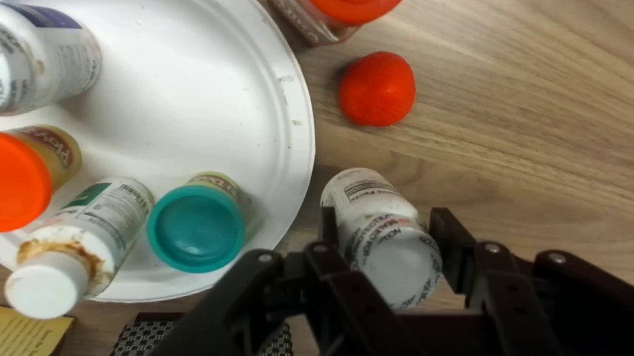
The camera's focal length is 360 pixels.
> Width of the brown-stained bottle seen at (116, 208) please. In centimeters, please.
Approx. 4.2cm
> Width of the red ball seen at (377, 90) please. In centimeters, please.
Approx. 4.4cm
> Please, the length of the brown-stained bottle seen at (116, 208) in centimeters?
Approx. 9.7cm
